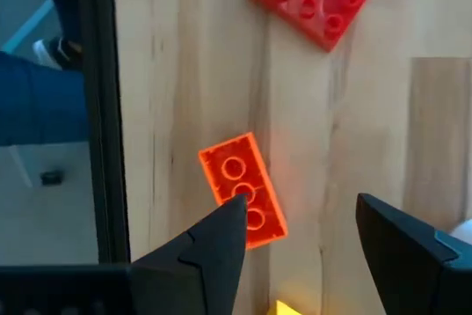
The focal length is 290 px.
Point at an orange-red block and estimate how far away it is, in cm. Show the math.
Pixel: (232, 162)
Opposite edges: (224, 141), (263, 243)
Size in pixels = sqrt((263 - 224)^2 + (243 - 141)^2) = 109 px
Actual size ≈ 6.2 cm
Distance from the camera = focal length * actual size / size in pixels = 290 * 6.2 / 109 = 16.5 cm
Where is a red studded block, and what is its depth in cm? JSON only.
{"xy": [322, 16], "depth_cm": 16.5}
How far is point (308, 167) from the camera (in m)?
0.183
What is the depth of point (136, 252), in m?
0.191
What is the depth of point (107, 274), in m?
0.036
